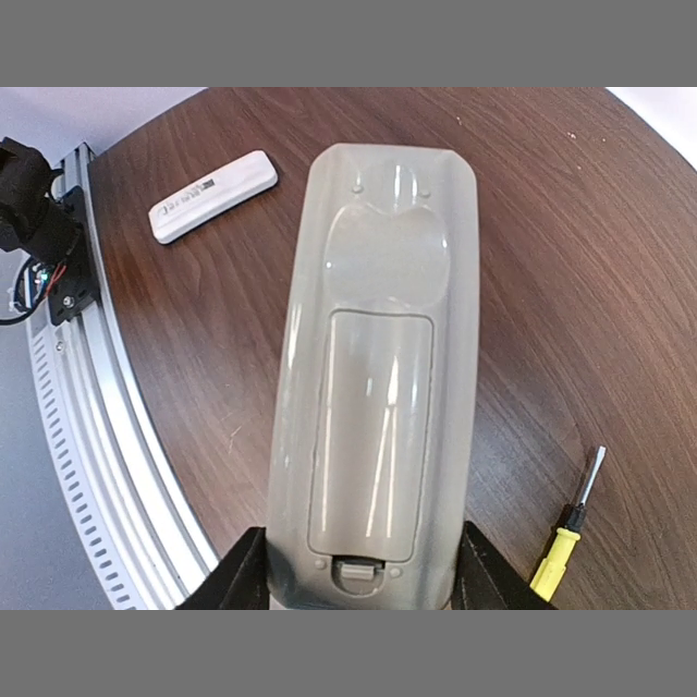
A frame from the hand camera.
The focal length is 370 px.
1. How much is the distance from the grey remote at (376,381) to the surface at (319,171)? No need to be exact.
62 mm or so.
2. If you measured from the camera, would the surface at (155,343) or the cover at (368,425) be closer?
Looks like the cover at (368,425).
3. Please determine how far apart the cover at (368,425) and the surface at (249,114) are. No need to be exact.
Approximately 435 mm.
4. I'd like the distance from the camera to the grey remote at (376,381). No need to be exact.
82 mm from the camera.
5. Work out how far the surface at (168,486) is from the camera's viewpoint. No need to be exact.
I'd estimate 254 mm.
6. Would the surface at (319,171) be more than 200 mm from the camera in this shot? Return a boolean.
false
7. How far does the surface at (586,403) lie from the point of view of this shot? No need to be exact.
Its depth is about 249 mm.
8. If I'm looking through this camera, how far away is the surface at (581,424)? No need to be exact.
I'd say 245 mm.
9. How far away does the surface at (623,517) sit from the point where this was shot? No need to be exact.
218 mm or so.
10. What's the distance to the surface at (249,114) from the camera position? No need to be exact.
Around 372 mm.
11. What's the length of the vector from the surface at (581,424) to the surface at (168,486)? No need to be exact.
About 327 mm, straight-line.
